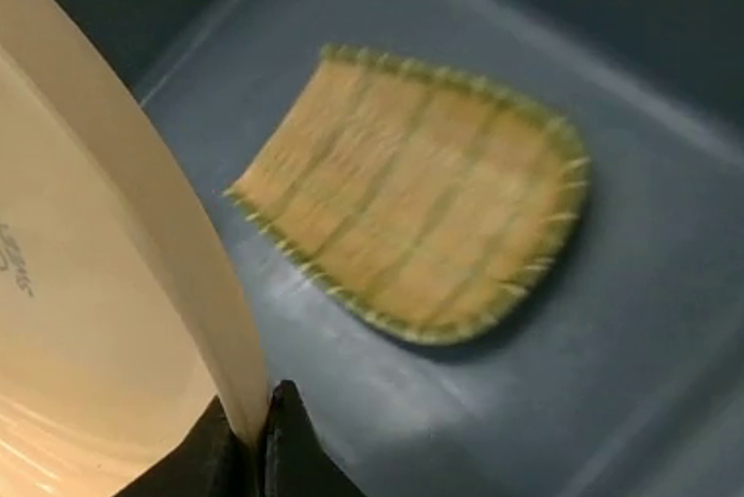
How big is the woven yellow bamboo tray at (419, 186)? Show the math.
True size ≈ 16.4 cm
Opposite edges: (340, 301), (490, 80)
Size in the image = √((490 − 340)² + (301 − 80)²) = 267 px
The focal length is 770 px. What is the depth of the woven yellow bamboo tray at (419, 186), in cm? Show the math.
Distance from the camera = focal length × true size ÷ size in the image = 770 × 16.4 ÷ 267 = 47.3 cm
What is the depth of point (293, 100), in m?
0.56
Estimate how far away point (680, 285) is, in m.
0.43
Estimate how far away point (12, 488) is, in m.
0.22
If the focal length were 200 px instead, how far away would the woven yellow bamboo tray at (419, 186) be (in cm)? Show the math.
Distance from the camera = focal length × true size ÷ size in the image = 200 × 16.4 ÷ 267 = 12.3 cm
